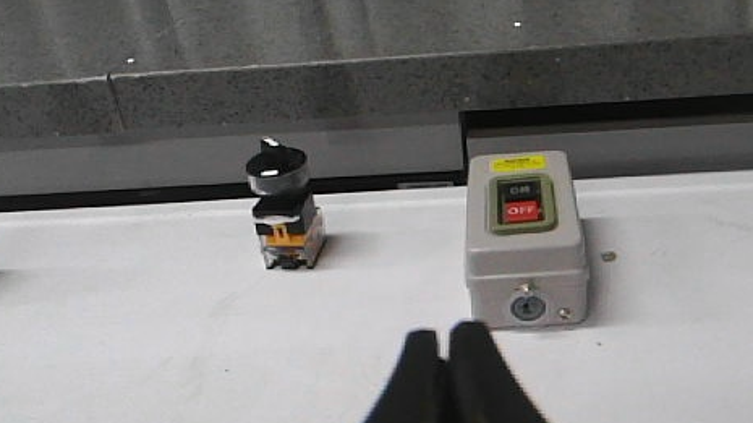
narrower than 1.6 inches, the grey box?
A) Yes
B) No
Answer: B
